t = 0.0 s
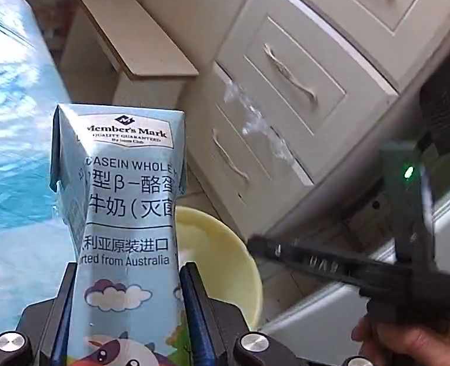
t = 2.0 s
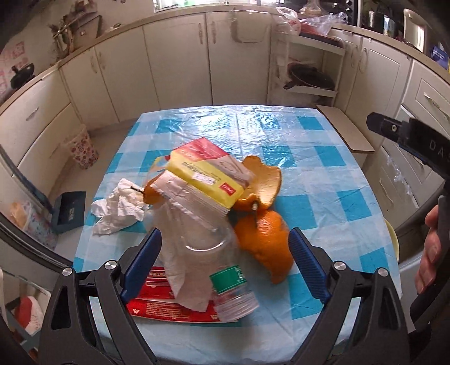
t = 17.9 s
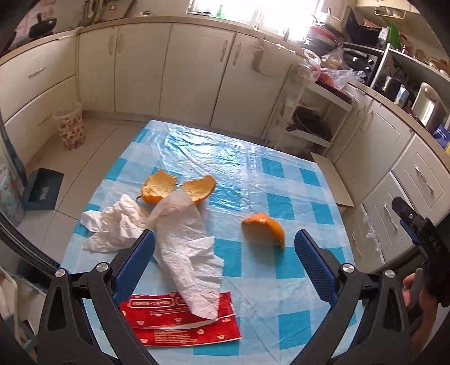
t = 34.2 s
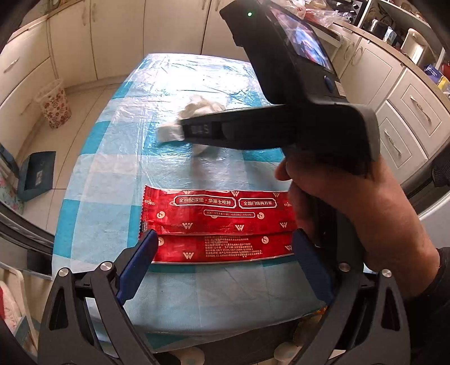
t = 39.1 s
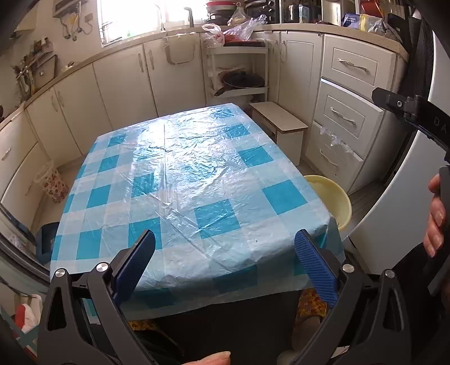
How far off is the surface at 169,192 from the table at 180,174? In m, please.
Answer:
approx. 0.048 meters
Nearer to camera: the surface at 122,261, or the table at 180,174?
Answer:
the surface at 122,261
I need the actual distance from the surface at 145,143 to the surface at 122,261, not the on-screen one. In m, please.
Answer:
approx. 0.399 meters
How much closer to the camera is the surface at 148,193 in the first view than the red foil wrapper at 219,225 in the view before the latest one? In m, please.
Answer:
0.041 meters
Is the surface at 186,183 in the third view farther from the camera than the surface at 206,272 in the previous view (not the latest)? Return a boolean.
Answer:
true
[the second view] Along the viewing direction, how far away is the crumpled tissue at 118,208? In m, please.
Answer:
approx. 0.201 meters
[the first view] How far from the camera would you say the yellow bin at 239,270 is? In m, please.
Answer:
approx. 0.518 meters
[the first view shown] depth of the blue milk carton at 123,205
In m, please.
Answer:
approx. 0.096 meters
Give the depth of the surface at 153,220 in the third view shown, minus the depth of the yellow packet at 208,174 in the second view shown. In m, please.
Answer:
0.030 meters
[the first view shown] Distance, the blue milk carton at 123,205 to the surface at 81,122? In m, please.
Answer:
approx. 0.032 meters
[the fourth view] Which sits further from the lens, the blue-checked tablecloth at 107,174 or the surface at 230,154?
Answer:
the surface at 230,154
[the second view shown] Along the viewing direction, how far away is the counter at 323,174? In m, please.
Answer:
approx. 0.266 meters
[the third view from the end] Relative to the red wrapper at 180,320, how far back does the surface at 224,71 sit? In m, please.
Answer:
approx. 0.722 meters
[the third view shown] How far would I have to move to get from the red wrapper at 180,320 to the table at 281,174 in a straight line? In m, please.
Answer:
approx. 0.355 meters
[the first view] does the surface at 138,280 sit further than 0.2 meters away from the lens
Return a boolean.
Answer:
false
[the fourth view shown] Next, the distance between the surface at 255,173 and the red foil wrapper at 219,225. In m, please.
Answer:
approx. 0.074 meters
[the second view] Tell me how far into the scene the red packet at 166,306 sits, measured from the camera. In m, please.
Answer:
approx. 0.149 meters
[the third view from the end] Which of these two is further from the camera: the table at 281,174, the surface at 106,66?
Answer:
the surface at 106,66
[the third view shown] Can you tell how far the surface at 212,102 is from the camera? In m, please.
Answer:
approx. 1.017 meters
